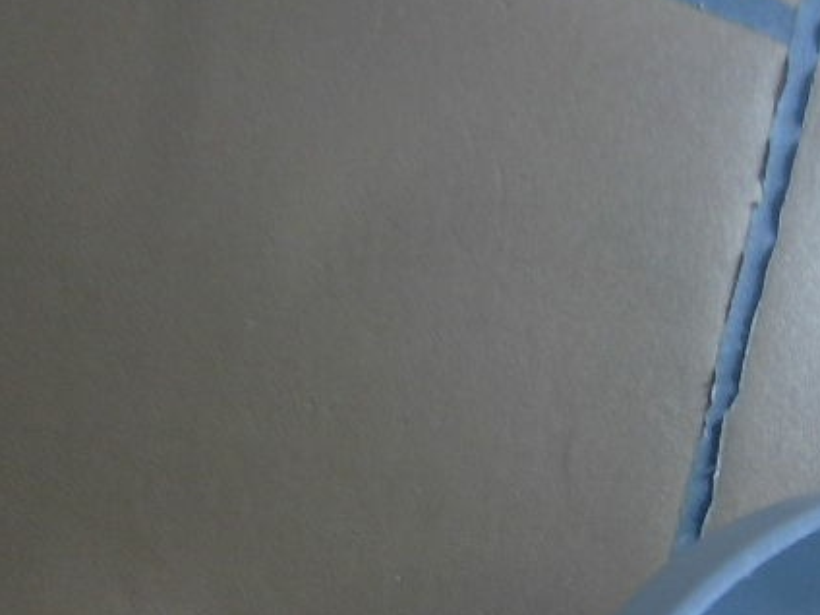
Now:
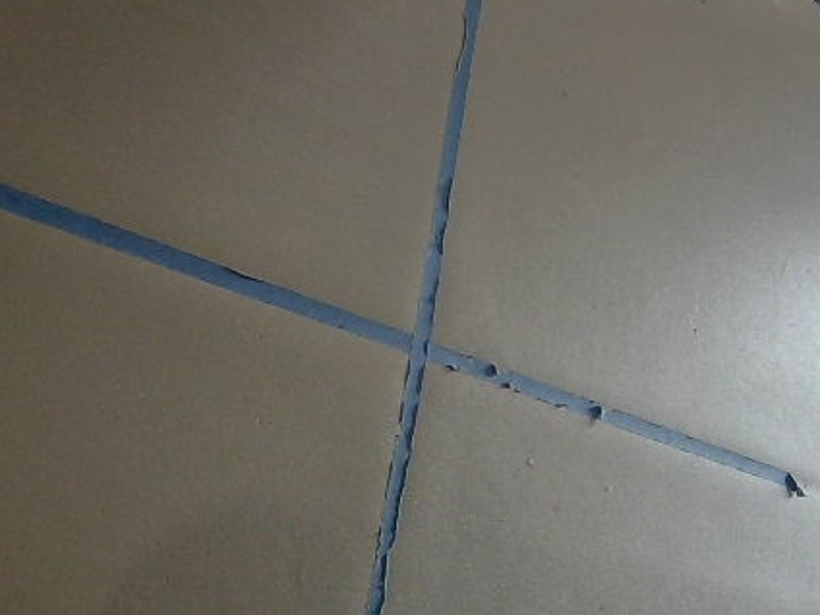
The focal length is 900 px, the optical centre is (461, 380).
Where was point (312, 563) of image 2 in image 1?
[591, 436]
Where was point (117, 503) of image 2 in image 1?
[239, 327]
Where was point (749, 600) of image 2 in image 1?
out of view
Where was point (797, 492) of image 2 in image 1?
out of view
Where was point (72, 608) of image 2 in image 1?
[167, 514]
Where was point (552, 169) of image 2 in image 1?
out of view
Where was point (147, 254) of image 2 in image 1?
out of view
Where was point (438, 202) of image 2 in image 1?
out of view
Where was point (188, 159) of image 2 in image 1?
out of view
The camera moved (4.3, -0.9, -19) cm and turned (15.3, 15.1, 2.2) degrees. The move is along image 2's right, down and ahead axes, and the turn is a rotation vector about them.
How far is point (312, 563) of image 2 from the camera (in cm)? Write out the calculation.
Same point in image 1: (591, 436)
Lens distortion: small
With the camera's turn undone = (591, 436) rotated by (-15.3, -15.1, -2.2) degrees = (359, 687)
Shift in y = 687 - 563 = 124 px
Pixels from centre = 687 - 380 = 307 px
Depth = (focal length · move down - pixels from centre · move ahead) / shift = (900 · (-0.9) - 307 · (-19)) / 124 = (-810 - (-5833)) / 124 = 5023 / 124 = 40.5 cm
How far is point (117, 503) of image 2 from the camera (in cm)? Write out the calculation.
Same point in image 1: (239, 327)
Lens distortion: small
With the camera's turn undone = (239, 327) rotated by (-15.3, -15.1, -2.2) degrees = (-44, 594)
Shift in x = -44 - 117 = -161 px
Pixels from centre = -44 - 461 = -505 px
Depth = (focal length · move right - pixels from centre · move ahead) / shift = (900 · 4.3 - (-505) · (-19)) / (-161) = (3870 - 9595) / (-161) = -5725 / (-161) = 35.6 cm
